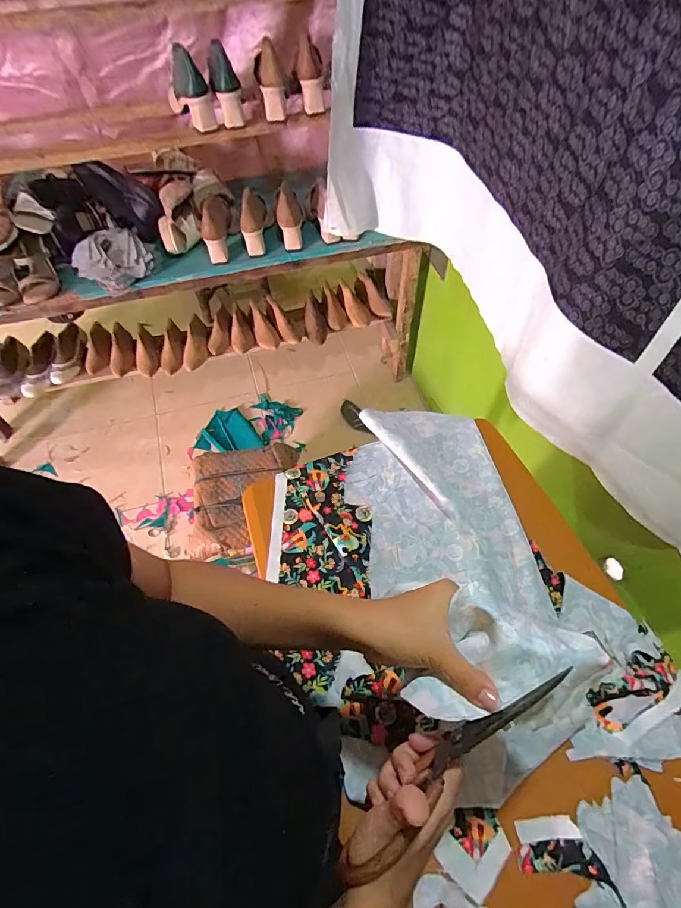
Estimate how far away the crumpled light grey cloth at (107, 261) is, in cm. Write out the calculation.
Opposite edges: (81, 278), (136, 235)
True size ≈ 17.9 cm
Size in pixels = √((136 - 81)² + (278 - 235)²) = 70 px
Focal length ≈ 440 px
Depth = focal length × true size / size in pixels = 440 × 17.9 / 70 = 112.5 cm
